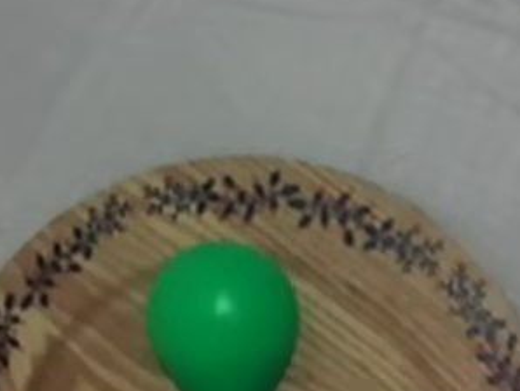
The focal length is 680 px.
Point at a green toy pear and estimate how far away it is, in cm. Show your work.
Location: (224, 306)
Opposite edges: (169, 373), (291, 289)
Apparent size = √((291 - 169)² + (373 - 289)²) = 148 px
Real size ≈ 6.6 cm
Distance = focal length · real size / apparent size = 680 · 6.6 / 148 = 30.3 cm
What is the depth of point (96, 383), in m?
0.354
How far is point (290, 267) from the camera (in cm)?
33.9
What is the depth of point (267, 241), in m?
0.345
